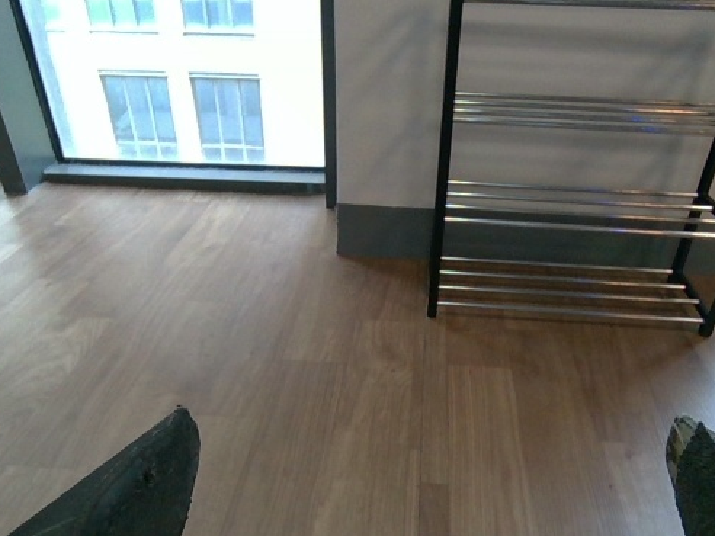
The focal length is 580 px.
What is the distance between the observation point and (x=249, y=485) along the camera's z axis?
0.719m

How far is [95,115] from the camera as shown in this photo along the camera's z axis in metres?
1.707

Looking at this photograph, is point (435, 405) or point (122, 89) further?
point (122, 89)

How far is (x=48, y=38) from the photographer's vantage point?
1.621 meters

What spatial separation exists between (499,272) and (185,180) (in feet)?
2.984

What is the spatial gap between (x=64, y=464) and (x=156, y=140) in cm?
117.0

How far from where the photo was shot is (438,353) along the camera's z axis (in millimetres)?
943

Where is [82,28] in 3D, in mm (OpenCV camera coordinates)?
(-730, -634, 1598)

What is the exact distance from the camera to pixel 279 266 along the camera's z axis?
4.010ft

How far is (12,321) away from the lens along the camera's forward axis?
1.055 meters

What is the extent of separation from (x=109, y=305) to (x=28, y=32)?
901 mm

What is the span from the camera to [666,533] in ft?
2.117

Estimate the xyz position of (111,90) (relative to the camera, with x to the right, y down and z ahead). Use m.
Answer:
(-0.686, -0.493, 1.669)

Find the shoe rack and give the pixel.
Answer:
[587, 218]

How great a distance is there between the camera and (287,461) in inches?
29.63

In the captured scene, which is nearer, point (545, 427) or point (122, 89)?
point (545, 427)

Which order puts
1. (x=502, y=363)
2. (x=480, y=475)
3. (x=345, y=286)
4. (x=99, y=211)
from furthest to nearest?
(x=99, y=211) > (x=345, y=286) > (x=502, y=363) > (x=480, y=475)

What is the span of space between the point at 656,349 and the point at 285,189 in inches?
39.47
